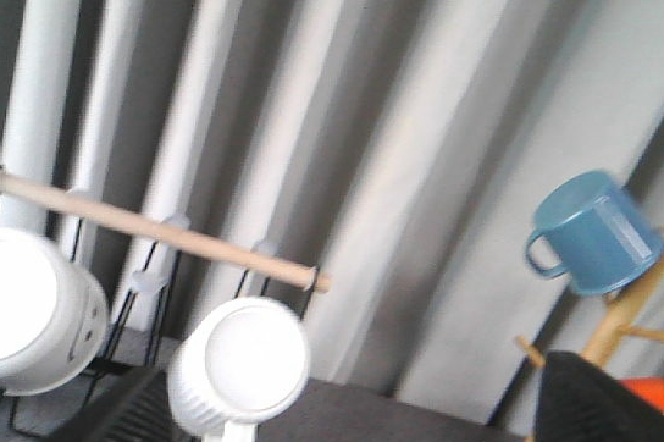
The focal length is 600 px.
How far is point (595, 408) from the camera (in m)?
0.088
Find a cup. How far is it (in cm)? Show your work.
Position in the image: (591, 222)
Edges: (551, 194), (623, 285)
Size in pixels = √((623 − 551)² + (285 − 194)²) = 116 px
Actual size ≈ 8.6 cm
Depth = focal length × actual size / size in pixels = 600 × 8.6 / 116 = 44.5 cm
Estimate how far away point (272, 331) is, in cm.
37.5
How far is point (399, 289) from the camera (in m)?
0.622
